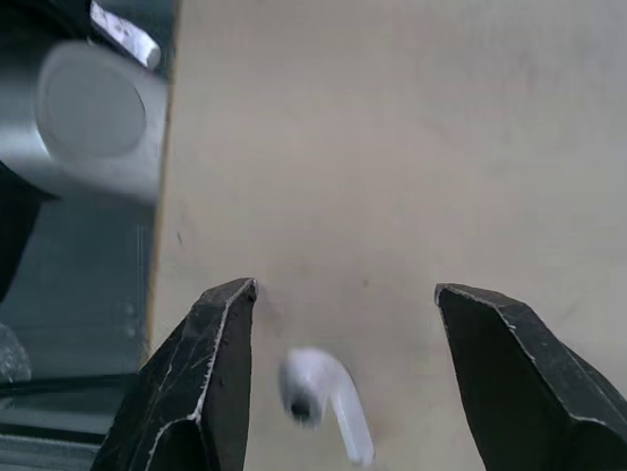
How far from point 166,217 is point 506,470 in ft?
0.309

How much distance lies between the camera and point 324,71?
120mm

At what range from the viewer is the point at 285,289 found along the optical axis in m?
0.115

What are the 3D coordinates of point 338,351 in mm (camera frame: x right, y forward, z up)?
(7, 114, -30)

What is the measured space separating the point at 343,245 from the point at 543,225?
0.172 ft

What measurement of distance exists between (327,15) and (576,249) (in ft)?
0.297

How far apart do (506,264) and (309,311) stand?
5.3cm

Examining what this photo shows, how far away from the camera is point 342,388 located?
0.106m

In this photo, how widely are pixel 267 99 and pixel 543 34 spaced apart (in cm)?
7.7

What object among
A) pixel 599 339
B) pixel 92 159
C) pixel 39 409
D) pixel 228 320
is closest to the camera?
pixel 228 320

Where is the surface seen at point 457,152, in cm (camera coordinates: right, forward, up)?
(3.9, 11.9, 2.2)

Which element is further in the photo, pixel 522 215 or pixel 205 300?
pixel 522 215

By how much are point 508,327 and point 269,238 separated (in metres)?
0.063

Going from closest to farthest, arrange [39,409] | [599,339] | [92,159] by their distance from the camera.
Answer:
1. [599,339]
2. [92,159]
3. [39,409]

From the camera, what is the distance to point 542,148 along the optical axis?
116 millimetres

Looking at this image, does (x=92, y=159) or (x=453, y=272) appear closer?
(x=453, y=272)

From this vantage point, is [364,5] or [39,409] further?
[39,409]

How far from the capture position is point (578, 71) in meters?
0.117

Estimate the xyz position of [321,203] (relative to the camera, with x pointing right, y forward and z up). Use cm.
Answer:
(0.2, 11.8, 0.8)

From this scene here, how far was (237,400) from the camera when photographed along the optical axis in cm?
7.8

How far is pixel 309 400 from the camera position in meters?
0.098

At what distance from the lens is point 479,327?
0.271ft

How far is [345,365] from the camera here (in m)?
0.113
